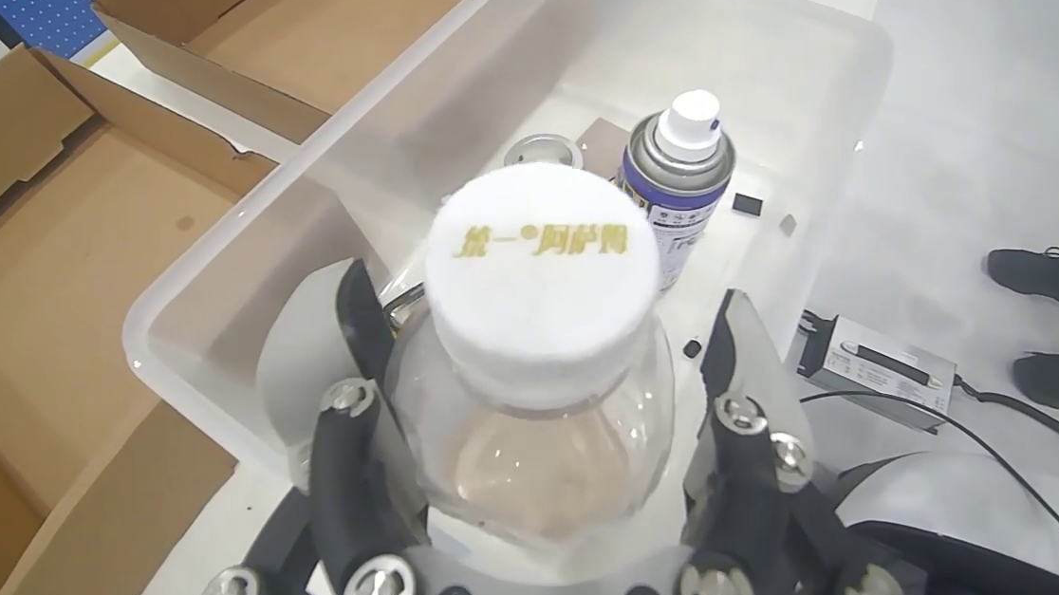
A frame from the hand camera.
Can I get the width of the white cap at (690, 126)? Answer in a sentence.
The span of the white cap at (690, 126) from edge to edge is 22 millimetres.
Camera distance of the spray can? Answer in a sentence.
The camera's distance to the spray can comes out to 169 millimetres.
